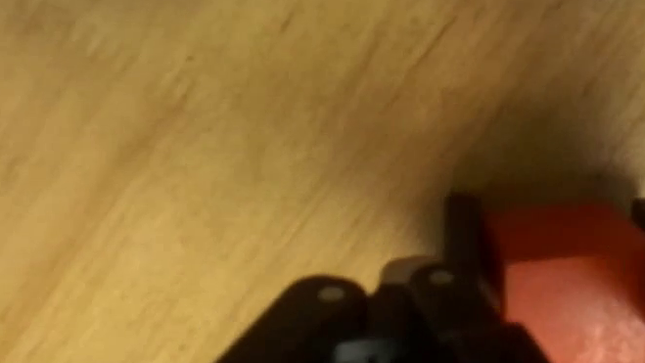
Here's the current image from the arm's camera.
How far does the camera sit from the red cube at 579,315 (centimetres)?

14.0 centimetres

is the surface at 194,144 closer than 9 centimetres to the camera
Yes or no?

No

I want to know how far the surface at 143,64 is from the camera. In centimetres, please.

15.5 centimetres

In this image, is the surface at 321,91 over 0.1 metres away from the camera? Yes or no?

Yes

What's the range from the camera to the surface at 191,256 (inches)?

6.7 inches

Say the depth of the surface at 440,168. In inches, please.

6.4 inches

